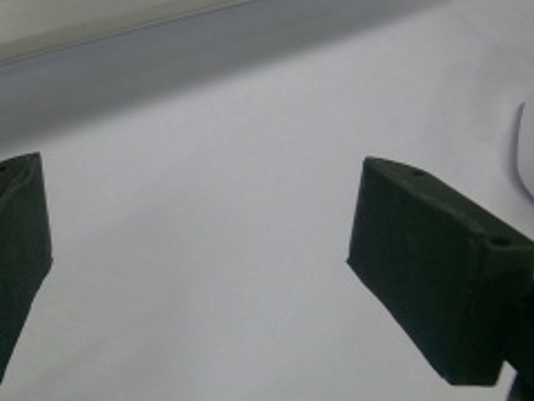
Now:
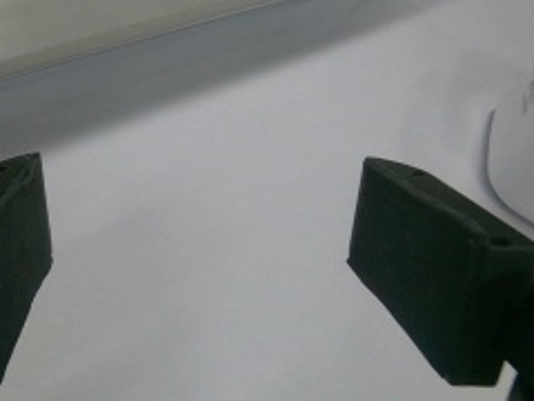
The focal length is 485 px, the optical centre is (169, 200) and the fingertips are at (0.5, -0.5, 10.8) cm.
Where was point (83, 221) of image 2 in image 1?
[89, 216]
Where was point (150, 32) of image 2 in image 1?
[170, 15]
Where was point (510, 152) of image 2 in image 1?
out of view
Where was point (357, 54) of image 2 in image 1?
[381, 44]
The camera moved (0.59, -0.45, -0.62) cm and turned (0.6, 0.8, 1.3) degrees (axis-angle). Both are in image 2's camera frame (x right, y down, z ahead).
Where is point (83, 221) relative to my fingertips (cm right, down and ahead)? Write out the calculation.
Same point in image 1: (89, 216)
Lens distortion: small
With the camera's turn undone = (89, 216) rotated by (-0.6, -0.8, -1.3) degrees = (82, 223)
Shift in y = 223 − 221 = 2 px, too small to triangulate
Estimated depth ≈ 20.2 cm
Right of the camera = (x − centre x) × depth ÷ focal length = (83 − 169) × 20.2 ÷ 485 = -3.6 cm
Down from the camera = (y − centre y) × depth ÷ focal length = (221 − 200) × 20.2 ÷ 485 = 0.9 cm
From the fingertips = (right, down, depth) − fingertips = (-3.6, 0.9, 20.2) − (0.5, -0.5, 10.8) = (-4.1, 1.4, 9.4) cm
Would closing now pinch that exact spot? no
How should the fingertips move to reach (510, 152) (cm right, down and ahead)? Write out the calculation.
Same point in image 1: out of view, so can't triangulate
Estimated depth ≈ 25.9 cm
Right of the camera ≈ 18.4 cm
Down from the camera ≈ -2.6 cm
From the fingertips = (right, down, depth) − fingertips = (18.4, -2.6, 25.9) − (0.5, -0.5, 10.8) = (17.9, -2.1, 15.1) cm
Would closing now pinch that exact spot? no
